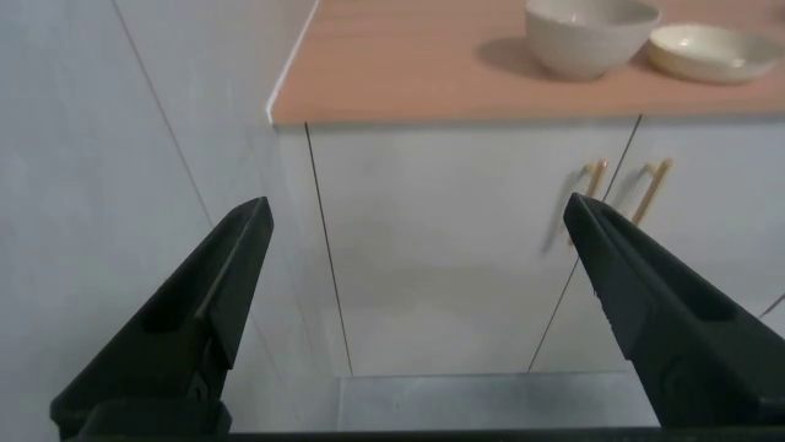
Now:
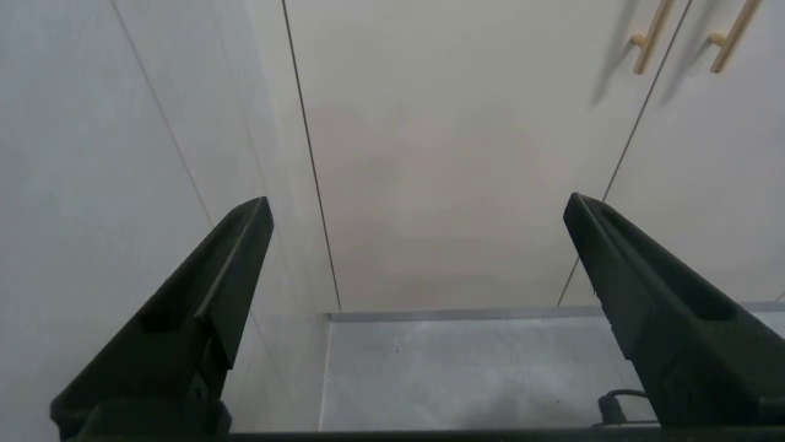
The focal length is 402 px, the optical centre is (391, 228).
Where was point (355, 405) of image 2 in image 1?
out of view
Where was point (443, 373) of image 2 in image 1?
[435, 425]
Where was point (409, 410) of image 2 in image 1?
out of view
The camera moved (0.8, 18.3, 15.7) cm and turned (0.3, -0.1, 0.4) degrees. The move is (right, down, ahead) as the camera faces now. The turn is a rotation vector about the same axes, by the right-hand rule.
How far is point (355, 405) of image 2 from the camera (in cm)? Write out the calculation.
In image 1: out of view, so can't triangulate
Depth by eye ≈ 72.2 cm
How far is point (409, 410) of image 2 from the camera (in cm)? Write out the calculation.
In image 1: out of view, so can't triangulate
Depth by eye ≈ 71.7 cm
